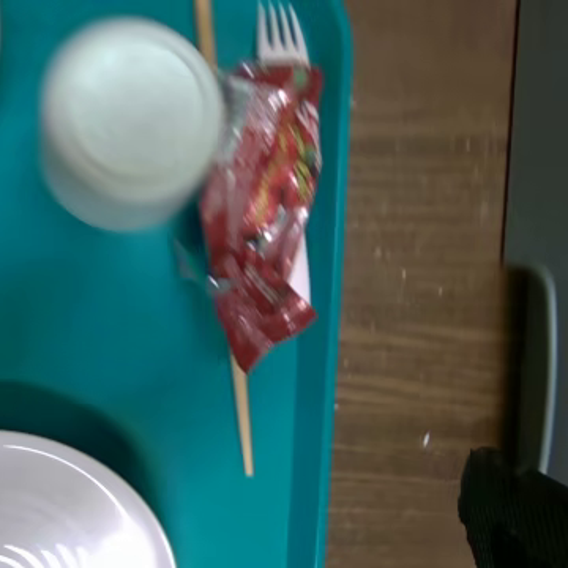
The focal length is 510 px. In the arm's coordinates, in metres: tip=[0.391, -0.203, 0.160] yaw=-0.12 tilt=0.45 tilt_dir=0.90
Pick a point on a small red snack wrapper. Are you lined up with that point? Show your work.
Small red snack wrapper: at (265, 174)
Where the gripper would land: (137, 329)
Error right in the image ≈ 0.054 m
Error up in the image ≈ 0.073 m
Image right, in the arm's axes = (cos(yaw), sin(yaw)) = (cos(-0.12), sin(-0.12)) = (0.993, -0.120)
Image up, in the arm's axes = (-sin(yaw), cos(yaw)) = (0.120, 0.993)
Move = error right · image right + error up · image up = 0.054 · (0.993, -0.120) + 0.073 · (0.120, 0.993) = (0.062, 0.066) m
Goal = tip + move = (0.391, -0.203) + (0.062, 0.066) = (0.453, -0.137) m
Length of the move = √(0.062² + 0.066²) = 0.091 m
Lined up (within 0.02 m)? 0.091 ≥ 0.02, so no
